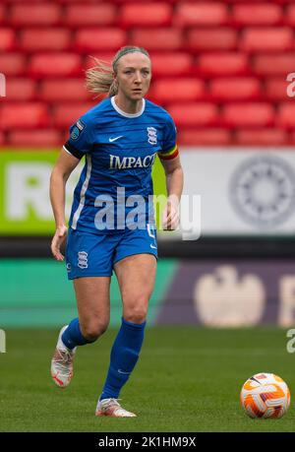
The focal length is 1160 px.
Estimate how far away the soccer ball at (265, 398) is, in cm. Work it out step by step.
Endpoints: (239, 395), (290, 395)
Real span ≈ 27.9 cm
Span in the image = 290 - 239 = 51 px
Depth = focal length × real span / span in the image = 1160 × 27.9 / 51 = 634.6 cm
